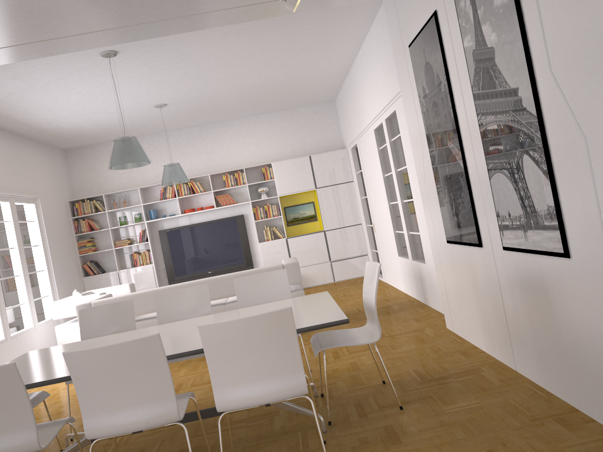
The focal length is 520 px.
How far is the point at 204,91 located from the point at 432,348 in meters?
5.22

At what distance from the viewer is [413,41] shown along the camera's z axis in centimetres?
446

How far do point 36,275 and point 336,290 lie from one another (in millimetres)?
4795

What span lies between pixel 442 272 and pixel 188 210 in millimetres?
6084

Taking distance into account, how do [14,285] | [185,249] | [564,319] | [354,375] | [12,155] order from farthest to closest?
[185,249]
[12,155]
[14,285]
[354,375]
[564,319]

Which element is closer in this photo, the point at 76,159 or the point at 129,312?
the point at 129,312

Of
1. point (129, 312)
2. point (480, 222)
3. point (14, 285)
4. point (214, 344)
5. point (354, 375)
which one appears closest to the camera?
point (214, 344)

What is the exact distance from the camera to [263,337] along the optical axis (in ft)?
8.49

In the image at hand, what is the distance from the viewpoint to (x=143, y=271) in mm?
9796

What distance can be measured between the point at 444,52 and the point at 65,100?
17.4ft

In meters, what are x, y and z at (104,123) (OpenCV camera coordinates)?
(-3.27, -1.52, 8.66)

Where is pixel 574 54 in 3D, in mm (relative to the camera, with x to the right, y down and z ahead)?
(1223, -720, 2339)

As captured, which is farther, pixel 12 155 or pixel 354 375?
pixel 12 155

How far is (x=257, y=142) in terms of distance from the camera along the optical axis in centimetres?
1031

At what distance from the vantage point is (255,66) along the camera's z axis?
718 centimetres

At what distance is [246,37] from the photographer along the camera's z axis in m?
6.00

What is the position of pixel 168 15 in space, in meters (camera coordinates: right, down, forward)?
(-1.17, -1.76, 4.60)

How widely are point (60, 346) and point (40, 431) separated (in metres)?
1.29

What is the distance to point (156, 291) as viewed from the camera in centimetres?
604

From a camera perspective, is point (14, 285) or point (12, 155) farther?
point (12, 155)

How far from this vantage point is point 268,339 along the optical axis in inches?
102

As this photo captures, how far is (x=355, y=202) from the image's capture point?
10.00 metres

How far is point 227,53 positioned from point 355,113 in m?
2.82
